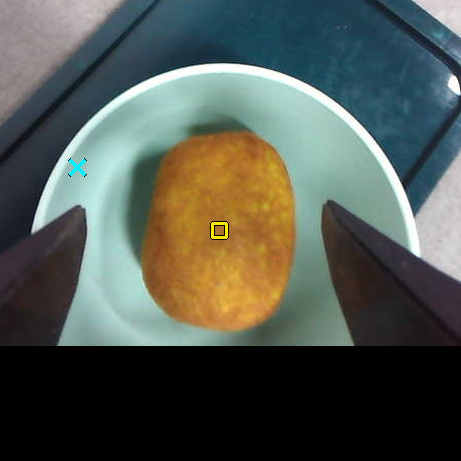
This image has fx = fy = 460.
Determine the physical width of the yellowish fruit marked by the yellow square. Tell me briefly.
Roughly 0.052 m.
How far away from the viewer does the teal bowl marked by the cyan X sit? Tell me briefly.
Approximately 0.154 m.
